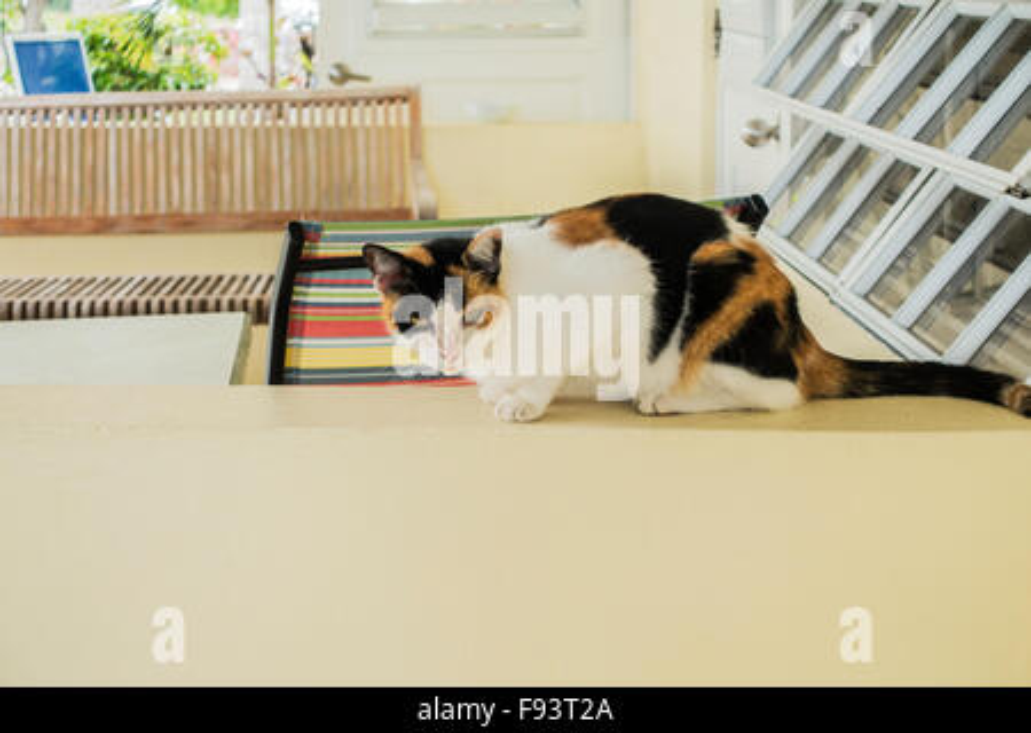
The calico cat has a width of 0.18m.
